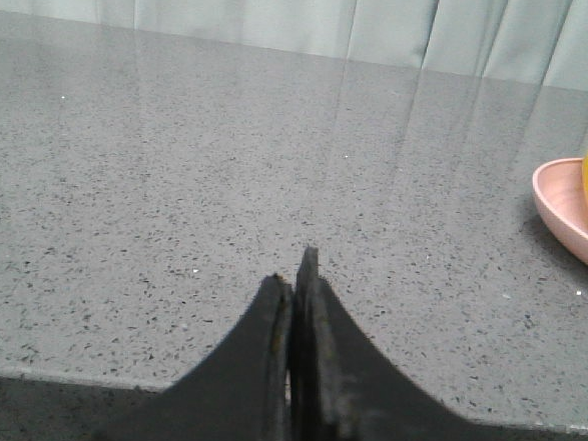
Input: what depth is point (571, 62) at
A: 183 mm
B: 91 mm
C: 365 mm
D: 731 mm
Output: D: 731 mm
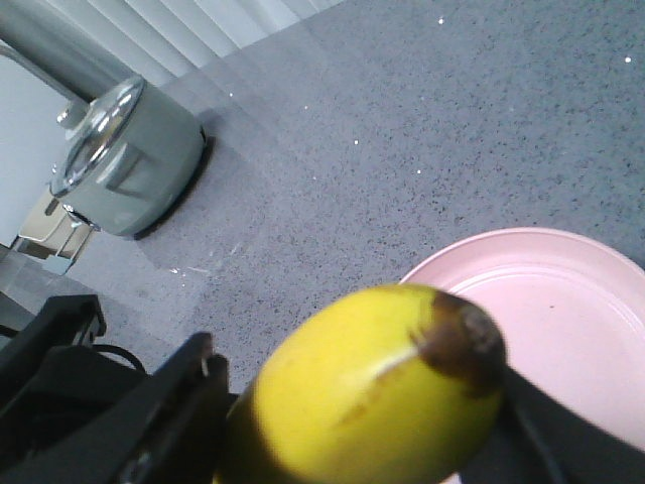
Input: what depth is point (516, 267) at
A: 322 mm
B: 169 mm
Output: A: 322 mm
